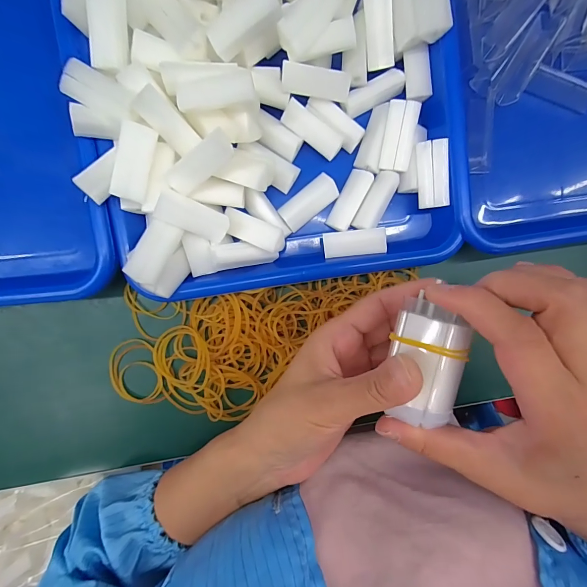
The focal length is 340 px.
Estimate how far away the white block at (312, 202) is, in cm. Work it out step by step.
Edge pixels: (285, 222), (334, 181)
Actual size ≈ 4.7 cm
Size in the image = √((334 − 285)² + (222 − 181)²) = 64 px
Distance = focal length × actual size ÷ size in the image = 340 × 4.7 ÷ 64 = 25.0 cm
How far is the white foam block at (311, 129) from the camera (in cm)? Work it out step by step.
Edge pixels: (285, 108), (338, 151)
Actual size ≈ 4.9 cm
Size in the image = √((338 − 285)² + (151 − 108)²) = 68 px
Distance = focal length × actual size ÷ size in the image = 340 × 4.9 ÷ 68 = 24.5 cm
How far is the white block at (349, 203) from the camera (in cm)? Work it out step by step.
Edge pixels: (365, 170), (334, 229)
Actual size ≈ 5.0 cm
Size in the image = √((365 − 334)² + (229 − 170)²) = 67 px
Distance = focal length × actual size ÷ size in the image = 340 × 5.0 ÷ 67 = 25.4 cm
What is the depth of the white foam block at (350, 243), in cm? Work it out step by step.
Edge pixels: (323, 246), (386, 240)
Actual size ≈ 4.7 cm
Size in the image = √((386 − 323)² + (246 − 240)²) = 63 px
Distance = focal length × actual size ÷ size in the image = 340 × 4.7 ÷ 63 = 25.4 cm
